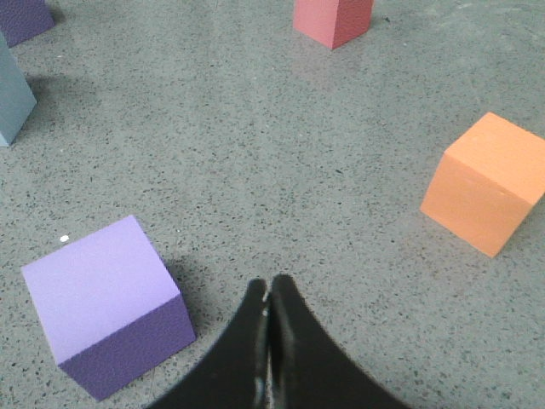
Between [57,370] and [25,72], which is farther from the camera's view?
[25,72]

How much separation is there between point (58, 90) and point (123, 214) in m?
0.174

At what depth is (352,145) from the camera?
0.365 metres

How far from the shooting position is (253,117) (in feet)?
1.270

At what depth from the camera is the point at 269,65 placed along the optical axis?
0.440 metres

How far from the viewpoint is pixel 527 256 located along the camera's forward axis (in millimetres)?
295

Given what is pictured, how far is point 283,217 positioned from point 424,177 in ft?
0.404

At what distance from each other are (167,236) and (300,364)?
0.792 ft

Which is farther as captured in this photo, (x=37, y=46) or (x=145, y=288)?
(x=37, y=46)

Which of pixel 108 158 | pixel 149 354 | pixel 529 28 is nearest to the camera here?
pixel 149 354

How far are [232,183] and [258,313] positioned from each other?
0.808 feet

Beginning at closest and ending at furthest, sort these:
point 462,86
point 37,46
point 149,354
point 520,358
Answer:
point 149,354 → point 520,358 → point 462,86 → point 37,46

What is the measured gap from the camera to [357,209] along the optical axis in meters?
0.321

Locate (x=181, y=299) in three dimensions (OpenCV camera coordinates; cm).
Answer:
(-4.5, 5.3, 21.4)

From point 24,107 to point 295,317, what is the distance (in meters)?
0.376

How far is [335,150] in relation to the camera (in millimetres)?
361

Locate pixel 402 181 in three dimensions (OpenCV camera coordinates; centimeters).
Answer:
(10.7, -1.0, 33.9)

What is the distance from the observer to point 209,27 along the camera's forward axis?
0.486 meters

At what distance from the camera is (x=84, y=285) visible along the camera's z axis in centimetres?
21.1

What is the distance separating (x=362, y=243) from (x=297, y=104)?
161 millimetres

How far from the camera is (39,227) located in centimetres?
30.6

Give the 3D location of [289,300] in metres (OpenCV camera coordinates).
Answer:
(0.005, 0.025, 0.099)
